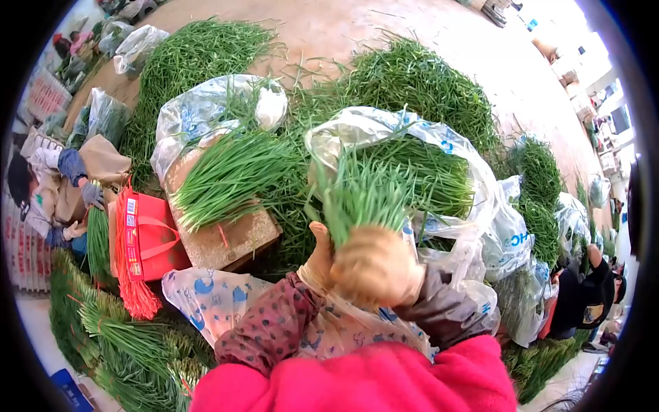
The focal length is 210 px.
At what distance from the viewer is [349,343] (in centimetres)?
29.7

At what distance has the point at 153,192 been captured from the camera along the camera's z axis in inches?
35.84

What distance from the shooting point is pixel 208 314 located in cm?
38.9

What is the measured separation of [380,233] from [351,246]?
39mm

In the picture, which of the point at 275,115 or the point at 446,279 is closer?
the point at 446,279

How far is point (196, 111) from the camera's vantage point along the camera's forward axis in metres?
0.73

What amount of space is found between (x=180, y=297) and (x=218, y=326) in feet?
0.45

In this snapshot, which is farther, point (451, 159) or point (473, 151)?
point (451, 159)

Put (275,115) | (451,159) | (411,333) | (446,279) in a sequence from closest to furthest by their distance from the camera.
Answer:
(446,279)
(411,333)
(451,159)
(275,115)

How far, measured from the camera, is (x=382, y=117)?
0.61 metres

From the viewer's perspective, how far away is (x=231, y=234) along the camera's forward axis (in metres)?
0.61

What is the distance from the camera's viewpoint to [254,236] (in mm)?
616

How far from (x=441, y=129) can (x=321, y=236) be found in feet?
1.77

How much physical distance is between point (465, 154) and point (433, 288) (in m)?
0.54

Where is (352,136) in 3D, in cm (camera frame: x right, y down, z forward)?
(8.5, -21.2, 59.1)

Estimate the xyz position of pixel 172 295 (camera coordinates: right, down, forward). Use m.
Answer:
(-0.412, 0.238, 0.426)

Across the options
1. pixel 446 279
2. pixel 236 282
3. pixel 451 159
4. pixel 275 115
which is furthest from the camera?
pixel 275 115

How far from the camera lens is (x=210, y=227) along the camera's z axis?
621 mm

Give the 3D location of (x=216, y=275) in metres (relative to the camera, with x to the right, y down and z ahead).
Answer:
(-0.287, 0.178, 0.490)

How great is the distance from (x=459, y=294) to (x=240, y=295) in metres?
0.48

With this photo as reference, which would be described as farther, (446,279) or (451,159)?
(451,159)

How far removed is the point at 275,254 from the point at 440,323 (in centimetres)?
59.6

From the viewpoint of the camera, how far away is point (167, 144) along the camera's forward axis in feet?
1.99
